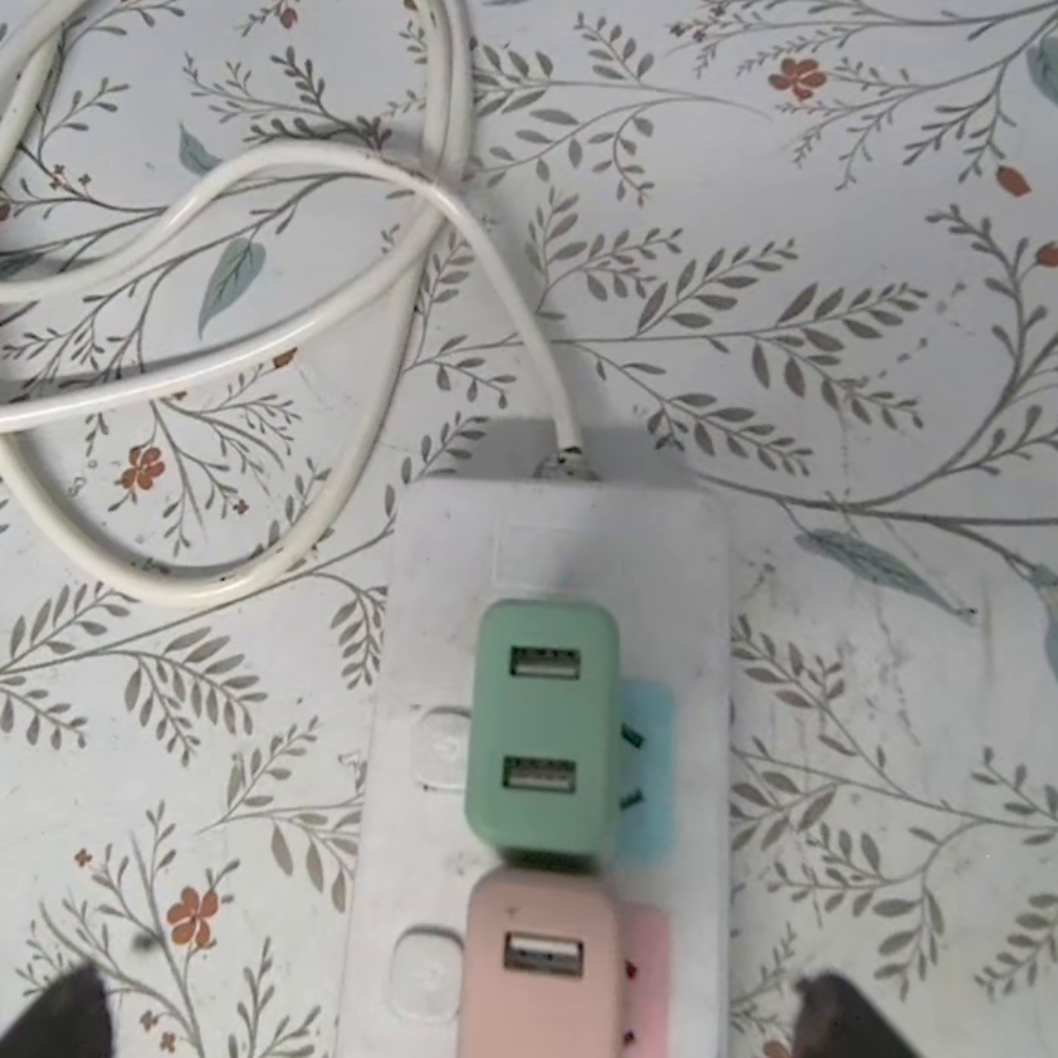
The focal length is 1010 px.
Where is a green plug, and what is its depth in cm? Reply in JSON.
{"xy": [543, 728], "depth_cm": 17.4}
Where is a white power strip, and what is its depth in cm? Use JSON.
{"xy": [420, 822], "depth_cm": 21.6}
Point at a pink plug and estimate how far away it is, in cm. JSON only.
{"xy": [536, 1024], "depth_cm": 15.8}
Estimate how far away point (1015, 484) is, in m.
0.250
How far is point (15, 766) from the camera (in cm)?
26.5
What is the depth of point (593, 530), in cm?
23.1
